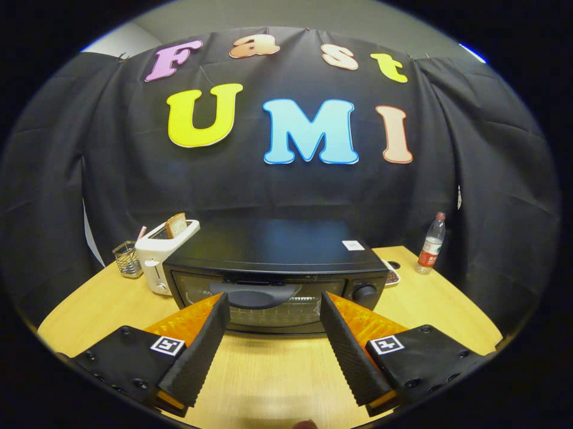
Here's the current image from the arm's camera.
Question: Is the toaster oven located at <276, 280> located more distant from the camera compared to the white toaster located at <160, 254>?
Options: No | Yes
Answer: No

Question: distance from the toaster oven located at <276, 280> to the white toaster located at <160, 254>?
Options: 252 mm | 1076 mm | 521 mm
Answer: 252 mm

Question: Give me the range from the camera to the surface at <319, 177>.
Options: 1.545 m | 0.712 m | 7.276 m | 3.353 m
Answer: 0.712 m

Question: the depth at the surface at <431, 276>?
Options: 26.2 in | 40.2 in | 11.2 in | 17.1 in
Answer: 17.1 in

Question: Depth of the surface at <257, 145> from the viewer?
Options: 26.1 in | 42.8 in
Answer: 26.1 in

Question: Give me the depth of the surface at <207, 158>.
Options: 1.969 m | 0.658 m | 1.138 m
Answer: 0.658 m

